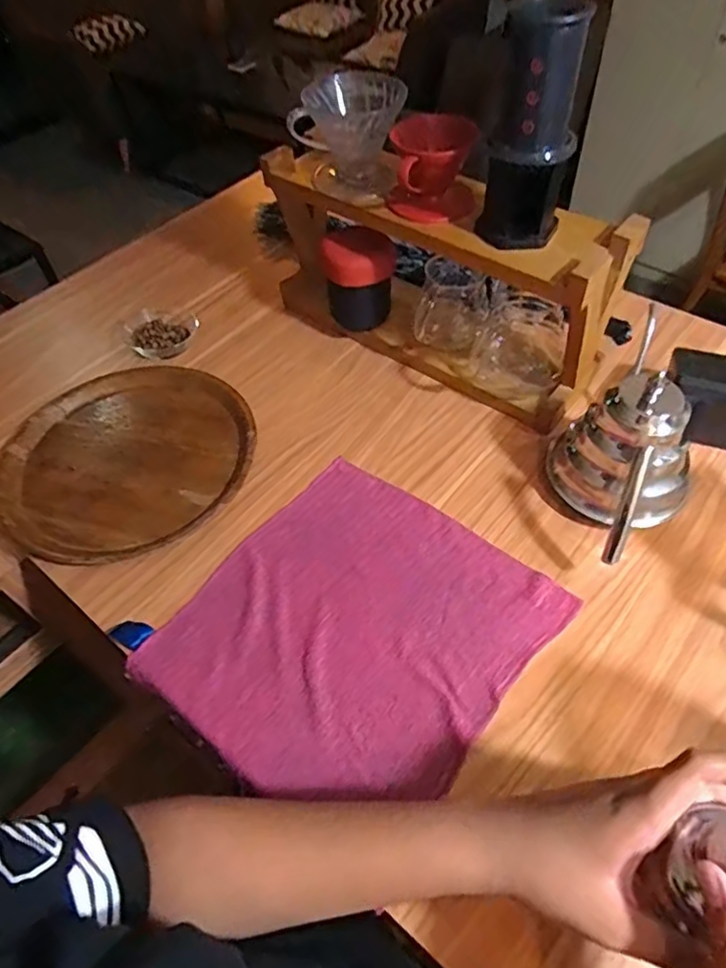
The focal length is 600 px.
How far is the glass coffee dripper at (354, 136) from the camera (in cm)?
67.0
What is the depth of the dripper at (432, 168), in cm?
63.7
